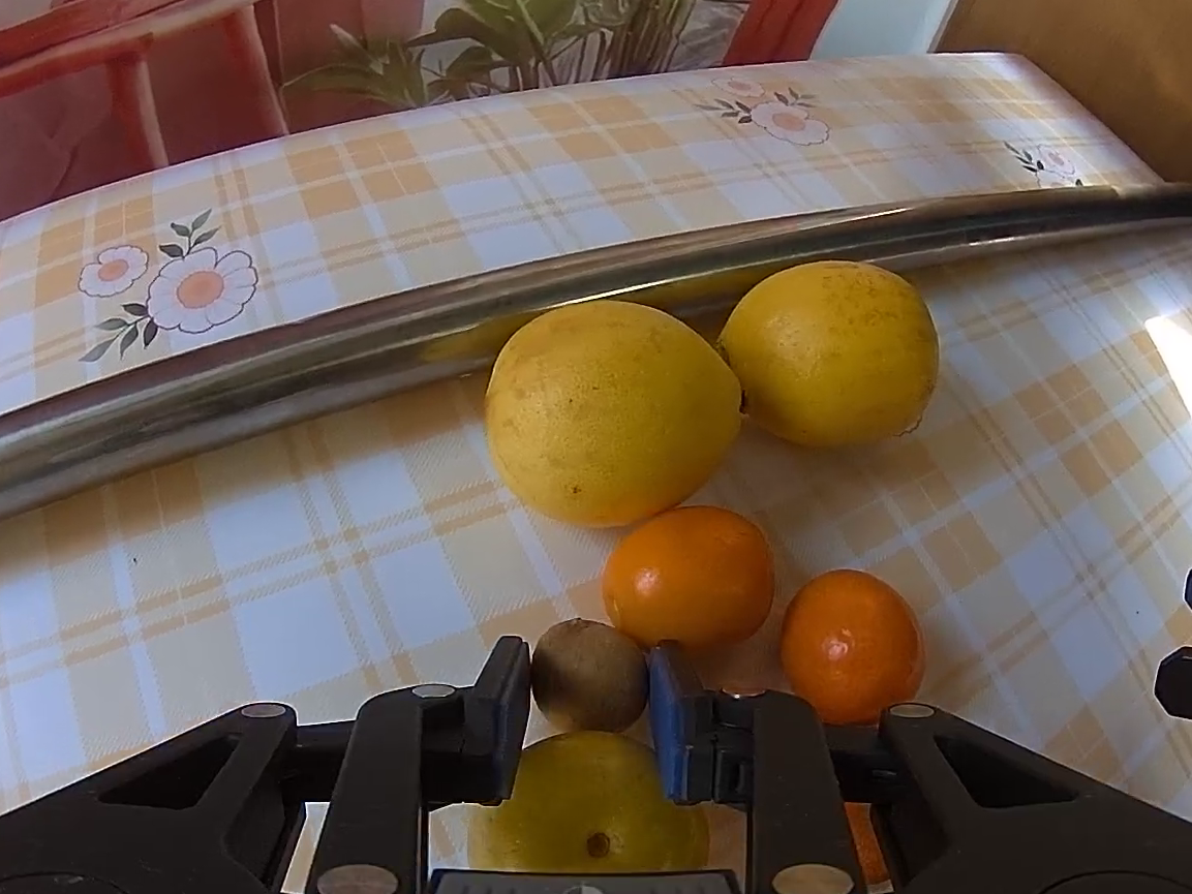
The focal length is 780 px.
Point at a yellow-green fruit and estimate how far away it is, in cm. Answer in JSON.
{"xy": [612, 411], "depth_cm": 16.7}
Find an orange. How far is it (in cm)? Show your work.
Pixel: (693, 579)
Opposite edges: (602, 578), (772, 578)
Size in the image = 772 - 602 = 170 px
Actual size ≈ 4.0 cm
Depth = focal length * actual size / size in the image = 780 * 4.0 / 170 = 18.4 cm
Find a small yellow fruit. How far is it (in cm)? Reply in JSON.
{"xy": [584, 807], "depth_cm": 11.8}
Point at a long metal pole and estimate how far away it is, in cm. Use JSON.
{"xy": [193, 402], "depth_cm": 18.0}
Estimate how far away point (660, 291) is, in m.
0.218
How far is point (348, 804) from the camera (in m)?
0.073
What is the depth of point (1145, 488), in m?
0.244
